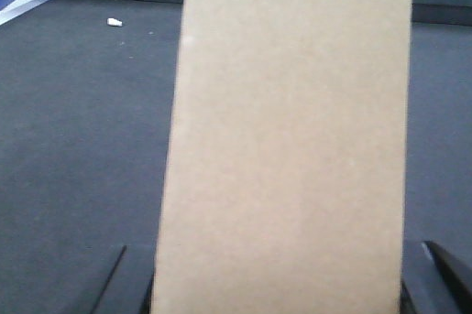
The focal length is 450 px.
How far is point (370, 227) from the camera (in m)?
0.09
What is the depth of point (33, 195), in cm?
57.7
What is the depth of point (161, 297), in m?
0.09
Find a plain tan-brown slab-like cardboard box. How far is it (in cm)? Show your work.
Pixel: (286, 174)
Opposite edges: (168, 160), (404, 169)
Apparent span = sqrt((404 - 168)^2 + (169 - 160)^2) = 236 px
Real span: about 4.7 cm
Distance = focal length * real span / apparent span = 450 * 4.7 / 236 = 9.0 cm
